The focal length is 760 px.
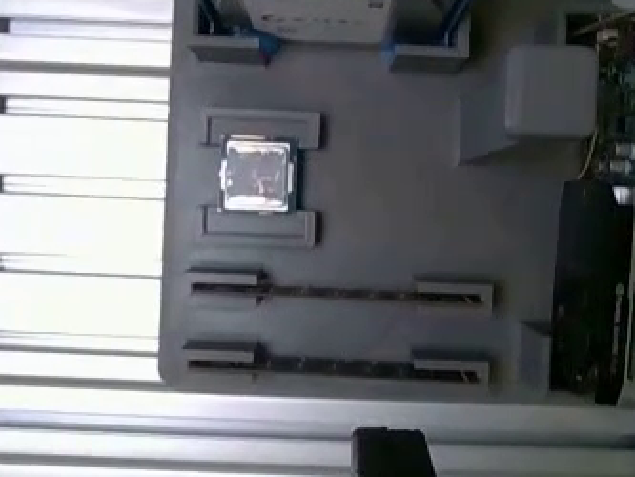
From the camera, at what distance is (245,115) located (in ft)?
1.172

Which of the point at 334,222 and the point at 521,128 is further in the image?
the point at 334,222

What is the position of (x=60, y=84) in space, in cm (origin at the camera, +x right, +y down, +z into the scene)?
(-12.8, -7.7, 37.6)

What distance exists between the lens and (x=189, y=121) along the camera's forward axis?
0.366m

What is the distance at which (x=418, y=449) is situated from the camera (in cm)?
15.1

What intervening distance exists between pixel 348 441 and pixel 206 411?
7.2cm

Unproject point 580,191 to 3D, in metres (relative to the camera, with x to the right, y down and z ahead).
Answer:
(0.114, -0.020, 0.322)

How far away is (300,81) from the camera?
0.365m

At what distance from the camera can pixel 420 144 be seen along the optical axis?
36.6cm

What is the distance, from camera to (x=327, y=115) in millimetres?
366

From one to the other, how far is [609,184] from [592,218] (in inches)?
0.70

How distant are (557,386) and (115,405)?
0.214m

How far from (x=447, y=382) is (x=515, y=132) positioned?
0.510 feet

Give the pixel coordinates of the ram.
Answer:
(340, 365)

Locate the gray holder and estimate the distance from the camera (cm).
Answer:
[367, 165], 36.7 cm

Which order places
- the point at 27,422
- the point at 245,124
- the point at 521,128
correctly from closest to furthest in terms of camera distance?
the point at 521,128 → the point at 245,124 → the point at 27,422

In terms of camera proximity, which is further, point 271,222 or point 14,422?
point 14,422

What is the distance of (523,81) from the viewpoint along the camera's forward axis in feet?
0.759

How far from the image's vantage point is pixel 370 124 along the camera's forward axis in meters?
0.366
